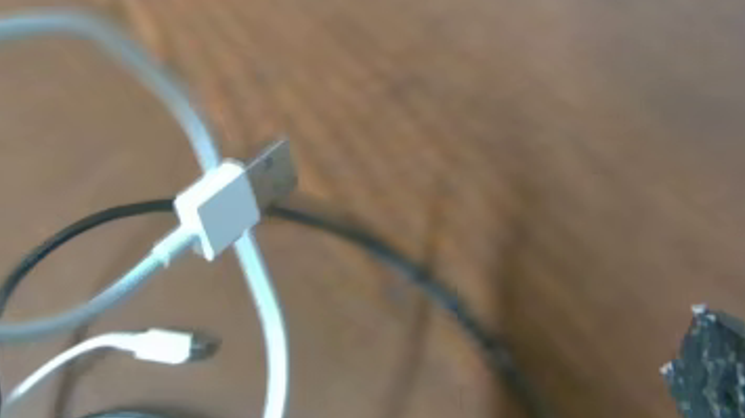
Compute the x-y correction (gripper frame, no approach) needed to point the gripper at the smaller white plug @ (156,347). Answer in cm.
6.2 centimeters left; 10.7 centimeters down
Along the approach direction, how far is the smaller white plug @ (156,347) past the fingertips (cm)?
13.2 centimeters
